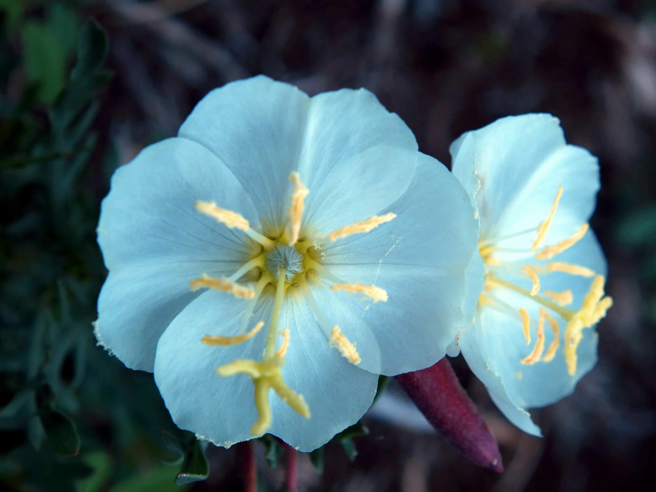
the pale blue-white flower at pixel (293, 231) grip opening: 5.6 cm
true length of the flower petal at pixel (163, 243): 3.3 cm
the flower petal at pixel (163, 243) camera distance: 13.3 cm
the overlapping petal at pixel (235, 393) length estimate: 3.2 cm
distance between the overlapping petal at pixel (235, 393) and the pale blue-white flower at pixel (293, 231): 2.5 cm
